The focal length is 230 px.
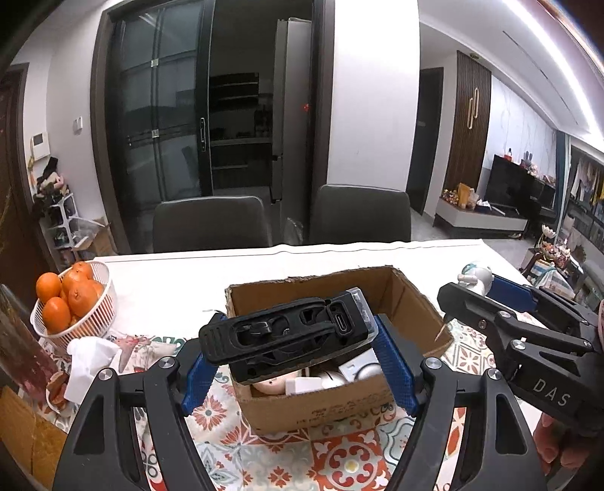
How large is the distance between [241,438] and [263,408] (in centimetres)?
13.4

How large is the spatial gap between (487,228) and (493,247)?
0.252 m

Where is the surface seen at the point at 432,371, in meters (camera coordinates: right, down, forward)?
(0.050, 0.043, 0.069)

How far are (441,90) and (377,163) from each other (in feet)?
6.507

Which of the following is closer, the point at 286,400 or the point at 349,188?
the point at 286,400

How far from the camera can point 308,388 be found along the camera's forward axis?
24.8 cm

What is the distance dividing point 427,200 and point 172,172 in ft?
9.423

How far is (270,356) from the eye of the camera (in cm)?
9.3

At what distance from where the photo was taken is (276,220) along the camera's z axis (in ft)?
5.932

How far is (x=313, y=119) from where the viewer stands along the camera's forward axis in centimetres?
125.5

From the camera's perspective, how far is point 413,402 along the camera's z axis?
0.207 ft

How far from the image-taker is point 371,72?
3.273 ft

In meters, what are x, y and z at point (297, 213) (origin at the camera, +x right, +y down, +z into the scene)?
(-0.013, -0.324, 1.720)

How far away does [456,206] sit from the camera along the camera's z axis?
2128mm

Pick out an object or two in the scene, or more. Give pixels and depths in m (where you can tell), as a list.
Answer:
- cardboard box (321, 408): 0.196 m
- patterned tablecloth (340, 461)

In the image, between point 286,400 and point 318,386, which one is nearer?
point 286,400

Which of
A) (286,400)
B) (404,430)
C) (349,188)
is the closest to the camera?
(286,400)

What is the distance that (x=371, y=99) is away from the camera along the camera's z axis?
1.099 metres
